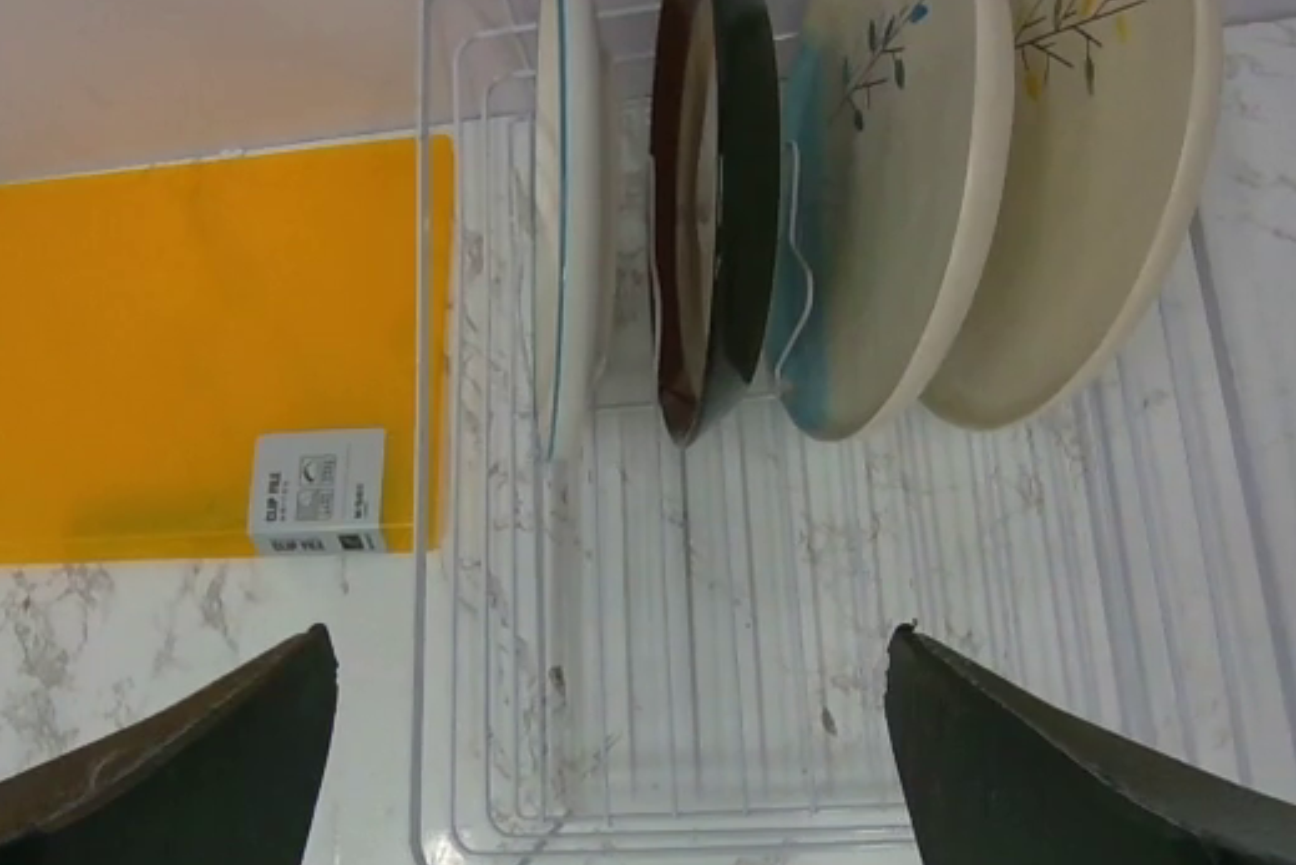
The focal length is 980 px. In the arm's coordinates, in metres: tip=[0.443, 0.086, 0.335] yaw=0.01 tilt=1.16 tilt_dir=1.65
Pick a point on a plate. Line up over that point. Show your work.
Plate: pixel (1117, 21)
Spot straight below the gripper: (721, 757)
Gap right in the image ≈ 0.151 m
Gap up in the image ≈ 0.230 m
Image right, in the arm's axes = (cos(yaw), sin(yaw)) = (cos(0.01), sin(0.01)) = (1.000, 0.010)
Image up, in the arm's axes = (-sin(yaw), cos(yaw)) = (-0.010, 1.000)
Move = gap right × image right + gap up × image up = 0.151 × (1.000, 0.010) + 0.230 × (-0.010, 1.000) = (0.149, 0.232) m
New position = tip + move = (0.443, 0.086) + (0.149, 0.232) = (0.592, 0.318) m
Length of the move = √(0.149² + 0.232²) = 0.276 m
Lined up already (within 0.02 m)? 0.276 ≥ 0.02, so no
